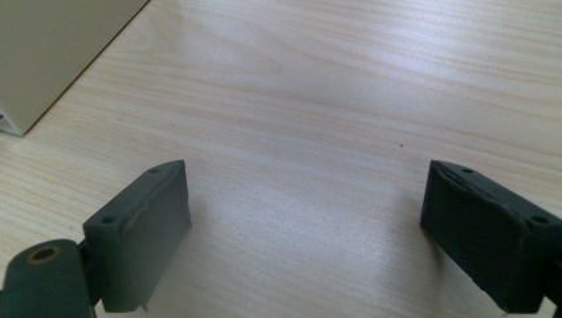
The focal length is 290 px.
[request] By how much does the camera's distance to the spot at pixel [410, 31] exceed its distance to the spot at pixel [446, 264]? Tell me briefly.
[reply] Close to 2.2 inches.
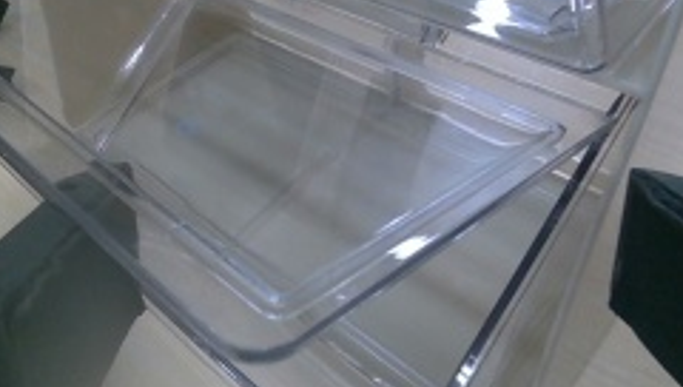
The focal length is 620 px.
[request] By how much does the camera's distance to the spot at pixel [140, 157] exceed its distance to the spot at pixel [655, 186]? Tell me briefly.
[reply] Close to 8.6 inches.
